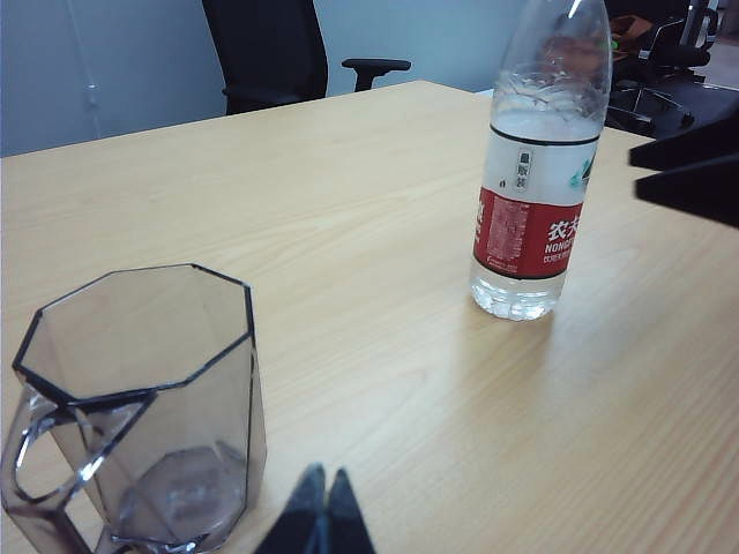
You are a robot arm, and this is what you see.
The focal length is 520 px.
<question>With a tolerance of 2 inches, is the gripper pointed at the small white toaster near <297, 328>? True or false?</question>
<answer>I can't answer that: there isn't a small white toaster in the photo.</answer>
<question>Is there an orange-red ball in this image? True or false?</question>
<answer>false</answer>
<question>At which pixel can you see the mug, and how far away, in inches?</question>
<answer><139, 405>, 6.2 inches</answer>
